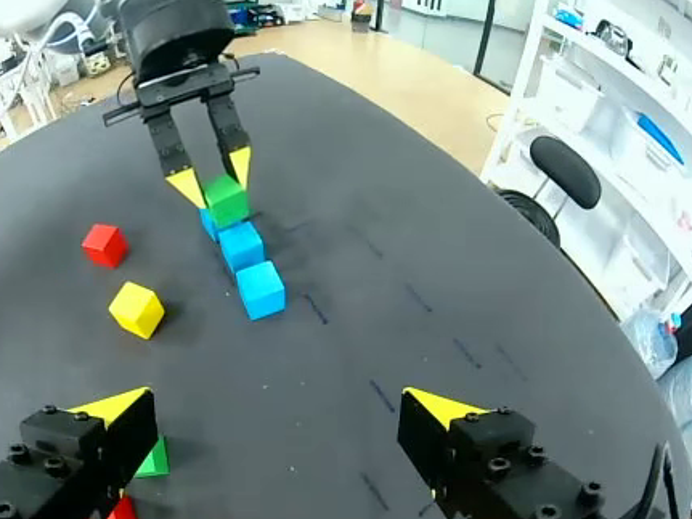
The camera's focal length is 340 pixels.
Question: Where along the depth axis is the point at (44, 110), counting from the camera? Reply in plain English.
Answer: Measured from the camera, the point at (44, 110) is 1601 millimetres away.

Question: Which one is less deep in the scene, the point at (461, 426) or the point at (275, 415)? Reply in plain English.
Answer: Of the point at (461, 426) and the point at (275, 415), the lower depth value goes to the point at (461, 426).

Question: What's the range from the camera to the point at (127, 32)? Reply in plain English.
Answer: The range from the camera to the point at (127, 32) is 158 millimetres.

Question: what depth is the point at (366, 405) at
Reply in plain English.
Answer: From where the picture was taken, the point at (366, 405) is about 230 millimetres away.

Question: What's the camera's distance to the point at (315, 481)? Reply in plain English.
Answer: The depth of the point at (315, 481) is 190 millimetres.

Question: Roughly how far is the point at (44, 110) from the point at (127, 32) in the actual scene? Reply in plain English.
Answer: In the real scene, the point at (44, 110) and the point at (127, 32) are separated by 2711 millimetres, point to point.

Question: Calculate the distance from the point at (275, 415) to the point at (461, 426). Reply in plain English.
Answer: As the crow flies, the point at (275, 415) to the point at (461, 426) is 176 millimetres.

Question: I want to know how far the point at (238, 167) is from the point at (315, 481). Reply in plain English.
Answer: The point at (238, 167) and the point at (315, 481) sit about 244 millimetres from each other.

